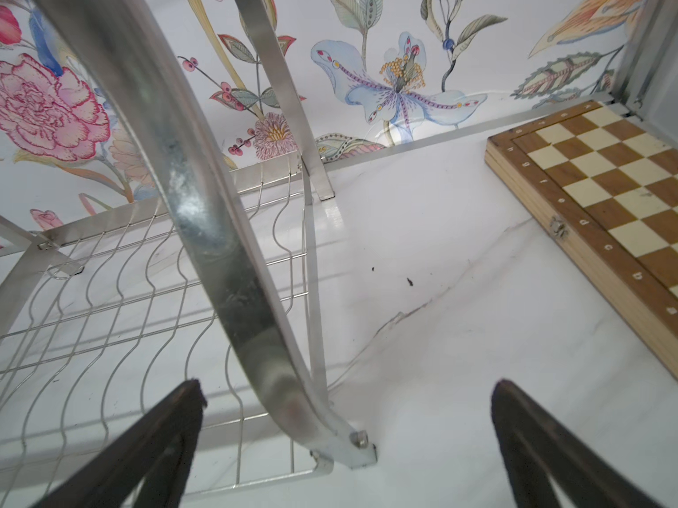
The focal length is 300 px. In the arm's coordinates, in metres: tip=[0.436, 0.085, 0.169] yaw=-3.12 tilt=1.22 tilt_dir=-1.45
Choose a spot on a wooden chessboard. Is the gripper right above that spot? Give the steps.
Wooden chessboard: pixel (669, 237)
Spot straight below the gripper: (398, 461)
Offset right in the picture ≈ 0.220 m
Offset up in the picture ≈ 0.114 m
Picture right, in the arm's axes = (cos(yaw), sin(yaw)) = (cos(-3.12), sin(-3.12)) = (-1.000, -0.022)
Picture up, in the arm's axes = (-sin(yaw), cos(yaw)) = (0.022, -1.000)
Move = offset right * picture right + offset up * picture up = 0.220 * (-1.000, -0.022) + 0.114 * (0.022, -1.000) = (-0.217, -0.119) m
Target = tip + move = (0.436, 0.085) + (-0.217, -0.119) = (0.219, -0.034) m
Distance to move = sqrt((-0.217)^2 + (-0.119)^2) = 0.247 m
Lined up (within 0.02 m)? 0.247 >= 0.02, so no
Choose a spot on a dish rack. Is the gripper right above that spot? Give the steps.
Dish rack: pixel (74, 313)
Spot straight below the gripper: (398, 461)
Offset right in the picture ≈ -0.390 m
Offset up in the picture ≈ 0.155 m
Picture right, in the arm's axes = (cos(yaw), sin(yaw)) = (cos(-3.12), sin(-3.12)) = (-1.000, -0.022)
Picture up, in the arm's axes = (-sin(yaw), cos(yaw)) = (0.022, -1.000)
Move = offset right * picture right + offset up * picture up = -0.390 * (-1.000, -0.022) + 0.155 * (0.022, -1.000) = (0.393, -0.146) m
Target = tip + move = (0.436, 0.085) + (0.393, -0.146) = (0.829, -0.061) m
Distance to move = sqrt(0.393^2 + (-0.146)^2) = 0.419 m
Lined up (within 0.02 m)? 0.419 >= 0.02, so no
